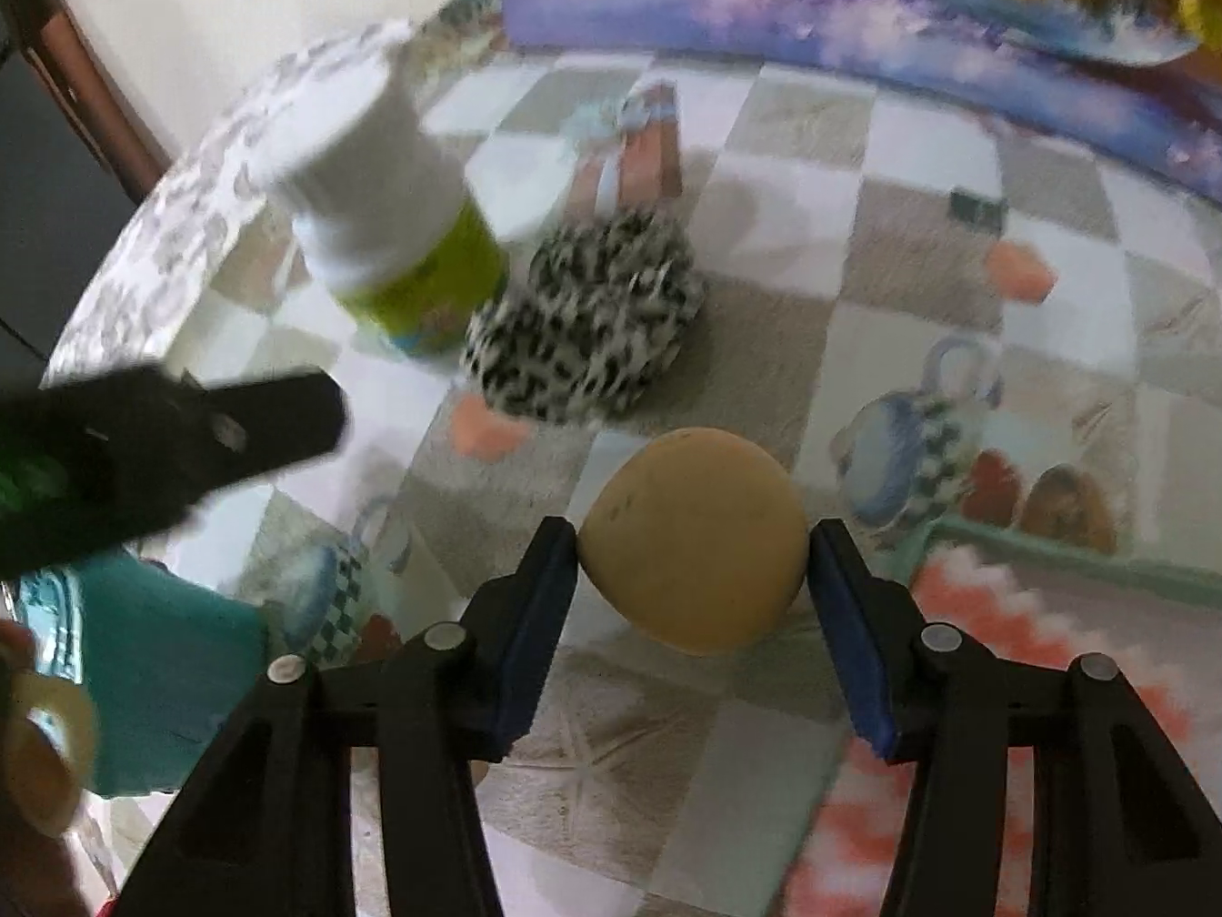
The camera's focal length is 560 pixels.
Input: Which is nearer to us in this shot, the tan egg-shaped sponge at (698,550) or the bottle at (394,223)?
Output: the tan egg-shaped sponge
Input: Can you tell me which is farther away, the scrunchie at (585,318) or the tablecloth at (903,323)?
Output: the tablecloth
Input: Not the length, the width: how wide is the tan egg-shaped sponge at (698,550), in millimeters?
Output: about 47 mm
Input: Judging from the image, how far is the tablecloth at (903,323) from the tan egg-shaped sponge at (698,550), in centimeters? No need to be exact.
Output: about 12 cm
